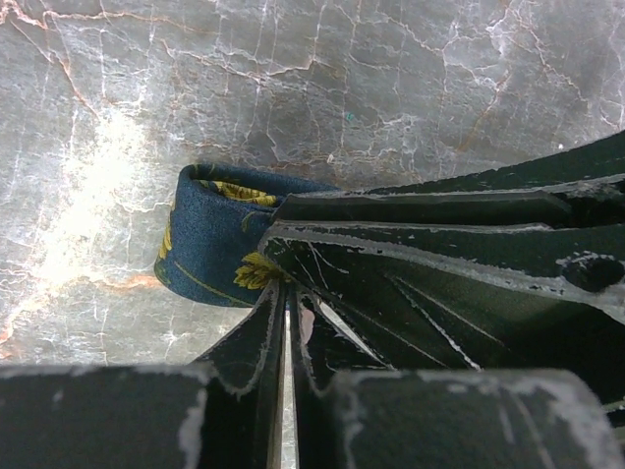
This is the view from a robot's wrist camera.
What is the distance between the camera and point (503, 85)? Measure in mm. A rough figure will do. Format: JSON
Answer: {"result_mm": 193}
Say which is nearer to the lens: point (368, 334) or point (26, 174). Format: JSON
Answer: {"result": "point (368, 334)"}
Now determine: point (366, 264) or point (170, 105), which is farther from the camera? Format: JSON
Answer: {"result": "point (170, 105)"}
